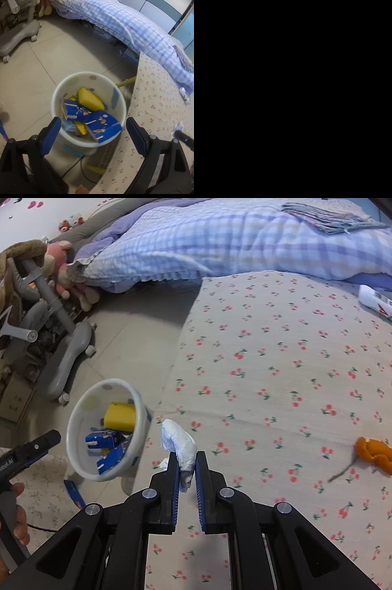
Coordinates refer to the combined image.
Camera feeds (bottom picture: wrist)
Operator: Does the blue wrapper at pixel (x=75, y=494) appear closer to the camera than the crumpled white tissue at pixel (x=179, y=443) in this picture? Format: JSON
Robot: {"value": false}
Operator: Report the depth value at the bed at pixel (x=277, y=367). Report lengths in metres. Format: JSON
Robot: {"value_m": 0.206}
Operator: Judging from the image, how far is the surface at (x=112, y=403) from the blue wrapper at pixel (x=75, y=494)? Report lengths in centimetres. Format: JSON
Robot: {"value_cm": 53.0}
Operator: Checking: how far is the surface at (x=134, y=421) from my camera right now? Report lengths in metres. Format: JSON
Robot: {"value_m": 0.335}
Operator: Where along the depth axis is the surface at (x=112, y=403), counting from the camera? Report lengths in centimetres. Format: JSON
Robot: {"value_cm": 35.8}
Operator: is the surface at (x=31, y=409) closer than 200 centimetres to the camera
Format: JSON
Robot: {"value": true}
